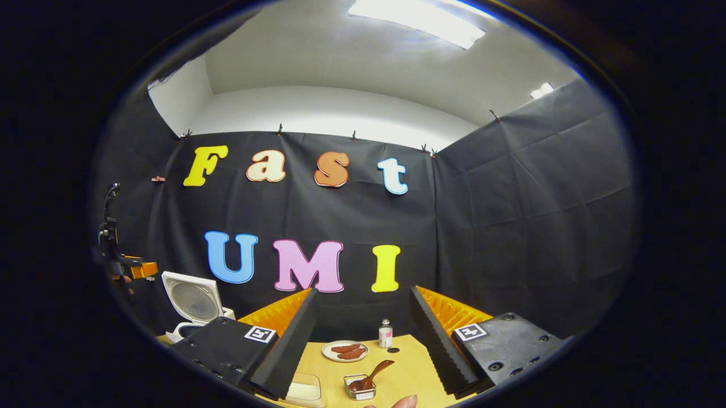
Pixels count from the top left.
1. Depth estimate for the bottle at x=385, y=333, please. (in cm) Roughly is fine. Digits only.
58
2. How far off is the spot at pixel x=294, y=288 from whoever took this picture in cm? Roughly is fine. Digits only.
78
3. camera to the spot at pixel x=346, y=162 distance pls
(in cm) Roughly is fine. Digits only.
113
4. Would you say the spot at pixel x=280, y=80 sits under 100 centimetres away from the camera? Yes or no?
No.
